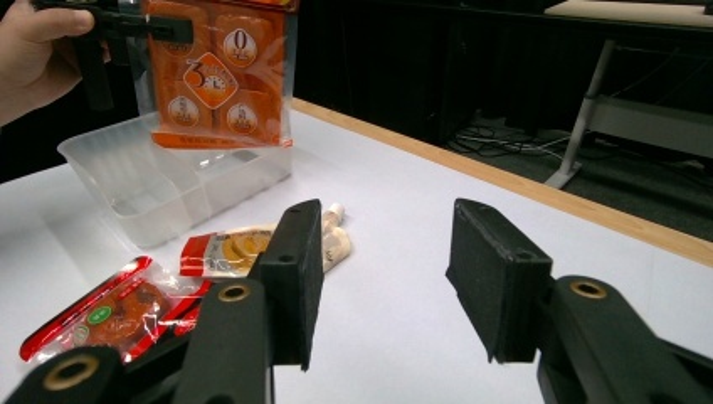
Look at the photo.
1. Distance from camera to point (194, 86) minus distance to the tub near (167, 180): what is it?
Depth difference is -65 millimetres.
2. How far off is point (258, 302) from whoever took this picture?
65 millimetres or so.
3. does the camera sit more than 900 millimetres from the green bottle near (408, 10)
I can't spot any green bottle.
